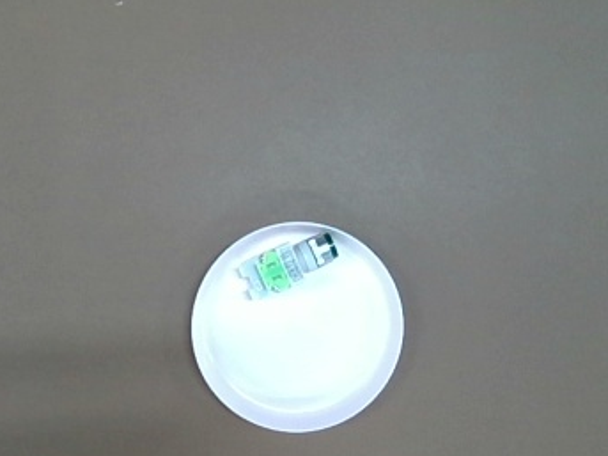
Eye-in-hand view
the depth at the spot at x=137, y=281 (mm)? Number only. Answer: 597
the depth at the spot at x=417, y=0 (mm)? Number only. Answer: 628
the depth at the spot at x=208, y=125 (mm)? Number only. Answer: 607
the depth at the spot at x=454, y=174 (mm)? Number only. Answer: 629
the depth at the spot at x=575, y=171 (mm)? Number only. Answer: 640
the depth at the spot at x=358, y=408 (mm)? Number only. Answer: 597
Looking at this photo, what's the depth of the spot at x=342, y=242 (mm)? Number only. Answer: 603
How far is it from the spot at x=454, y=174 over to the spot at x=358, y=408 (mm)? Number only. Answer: 221
